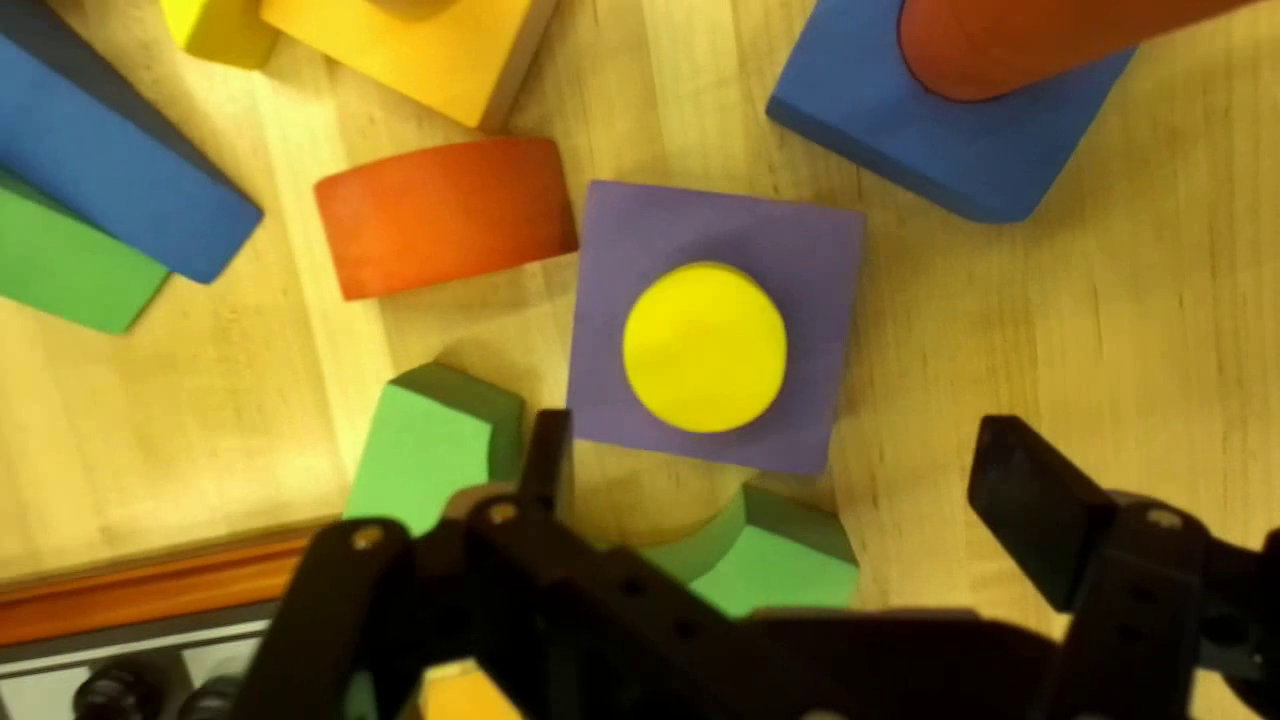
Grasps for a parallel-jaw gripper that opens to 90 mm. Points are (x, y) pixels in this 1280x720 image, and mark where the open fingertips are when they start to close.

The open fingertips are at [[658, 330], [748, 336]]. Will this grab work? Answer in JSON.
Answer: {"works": false, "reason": "too_narrow"}

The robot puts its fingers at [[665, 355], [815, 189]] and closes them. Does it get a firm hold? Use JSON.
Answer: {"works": false, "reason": "finger_hits_object"}

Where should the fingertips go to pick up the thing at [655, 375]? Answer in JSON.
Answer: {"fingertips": [[595, 317], [814, 349]]}

